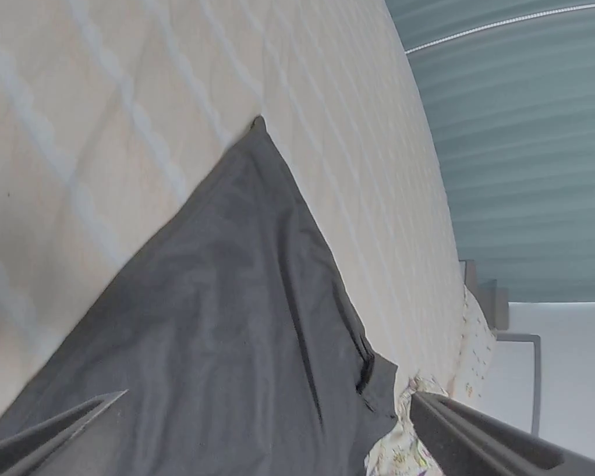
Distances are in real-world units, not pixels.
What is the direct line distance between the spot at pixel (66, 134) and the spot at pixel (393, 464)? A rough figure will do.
0.75 m
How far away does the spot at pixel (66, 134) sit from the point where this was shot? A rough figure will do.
0.16 m
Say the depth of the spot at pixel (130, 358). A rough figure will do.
0.18 m
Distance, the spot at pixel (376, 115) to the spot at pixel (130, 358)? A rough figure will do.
0.65 m
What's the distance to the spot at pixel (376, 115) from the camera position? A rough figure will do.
0.64 m
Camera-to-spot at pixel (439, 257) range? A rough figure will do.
1.06 m
